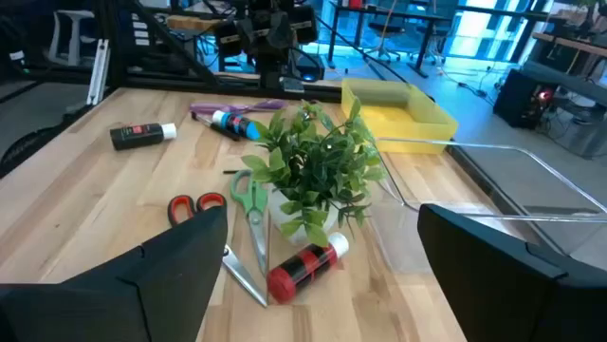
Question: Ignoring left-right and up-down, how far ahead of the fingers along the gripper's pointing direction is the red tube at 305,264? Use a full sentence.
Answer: In the gripper's forward direction, the gap from the tips to the red tube at 305,264 measures 16 cm.

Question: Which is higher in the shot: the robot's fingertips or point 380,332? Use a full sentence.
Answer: The robot's fingertips are higher in the shot.

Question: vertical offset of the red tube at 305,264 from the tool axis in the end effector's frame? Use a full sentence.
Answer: The up/down offset of the red tube at 305,264 from the tool axis, in the gripper's own frame, is 15 cm down.

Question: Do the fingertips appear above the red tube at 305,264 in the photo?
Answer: Yes.

